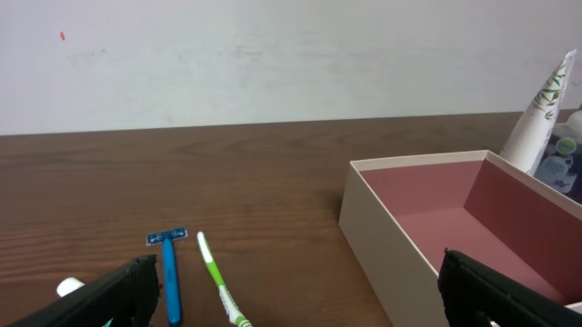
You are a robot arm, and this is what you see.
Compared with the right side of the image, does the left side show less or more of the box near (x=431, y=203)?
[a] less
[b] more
a
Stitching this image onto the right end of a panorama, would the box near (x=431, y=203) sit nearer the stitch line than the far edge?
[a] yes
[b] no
b
